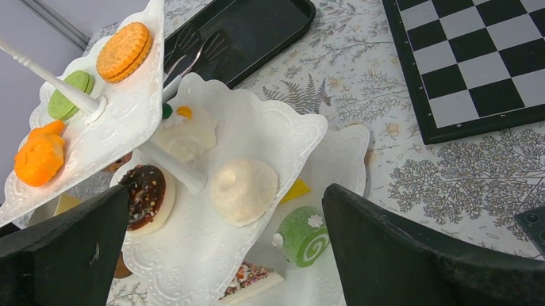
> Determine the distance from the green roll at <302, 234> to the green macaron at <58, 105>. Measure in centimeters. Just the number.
24.7
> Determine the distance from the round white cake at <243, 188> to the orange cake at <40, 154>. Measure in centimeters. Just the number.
14.0
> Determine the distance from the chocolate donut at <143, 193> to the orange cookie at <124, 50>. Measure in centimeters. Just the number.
14.4
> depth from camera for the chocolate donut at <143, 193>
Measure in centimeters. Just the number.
32.9
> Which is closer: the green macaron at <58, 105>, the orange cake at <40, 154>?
orange cake
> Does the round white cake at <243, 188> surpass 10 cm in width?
no
